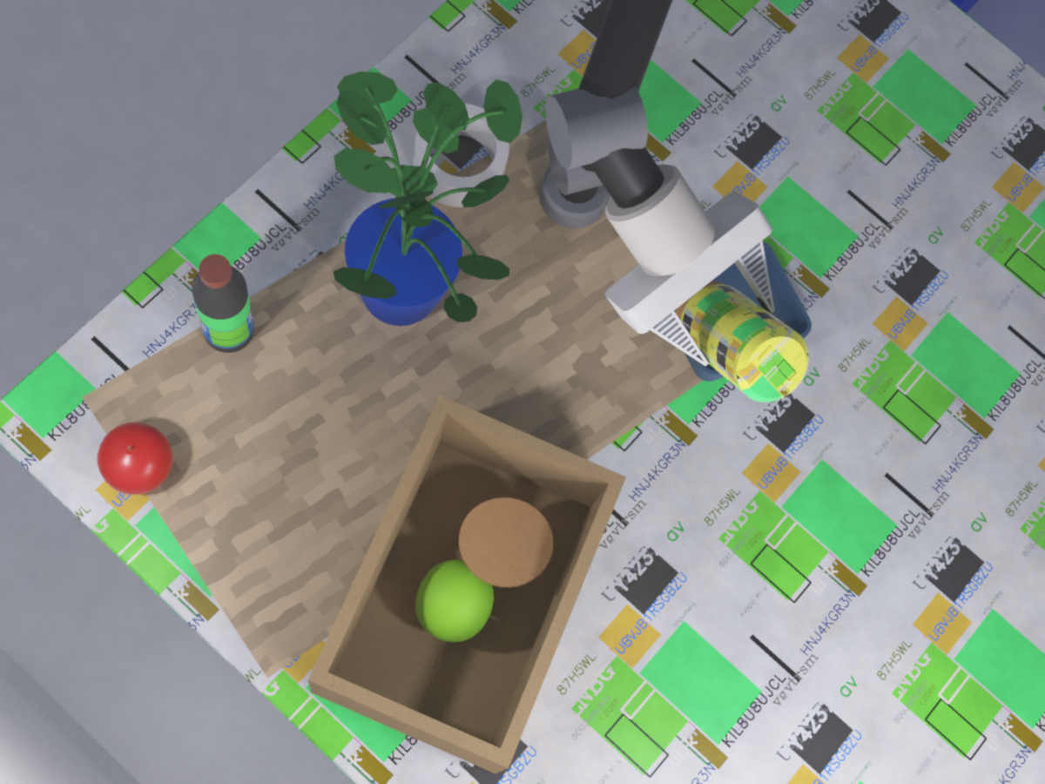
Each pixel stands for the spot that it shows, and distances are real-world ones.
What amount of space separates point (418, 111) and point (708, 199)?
0.41 m

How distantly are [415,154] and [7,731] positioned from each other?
0.72 m

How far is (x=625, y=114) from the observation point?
1103mm

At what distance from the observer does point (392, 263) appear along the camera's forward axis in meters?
1.45

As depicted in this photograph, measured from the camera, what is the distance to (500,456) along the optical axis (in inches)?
57.41

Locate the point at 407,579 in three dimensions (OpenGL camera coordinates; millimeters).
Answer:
(-117, -192, -1459)

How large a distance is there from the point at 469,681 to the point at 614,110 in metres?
0.62

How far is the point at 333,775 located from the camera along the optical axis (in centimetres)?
216.9

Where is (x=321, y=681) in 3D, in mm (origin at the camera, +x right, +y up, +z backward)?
(-184, -265, -1304)

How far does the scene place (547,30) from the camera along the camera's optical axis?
5.488 ft

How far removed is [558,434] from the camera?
1527 mm

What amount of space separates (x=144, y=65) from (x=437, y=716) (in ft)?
4.92

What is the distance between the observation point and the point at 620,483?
1.39 m

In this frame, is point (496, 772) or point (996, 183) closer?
point (496, 772)

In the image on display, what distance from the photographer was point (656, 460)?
60.31 inches

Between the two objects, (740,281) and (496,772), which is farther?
(740,281)

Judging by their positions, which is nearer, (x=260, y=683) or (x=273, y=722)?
(x=260, y=683)
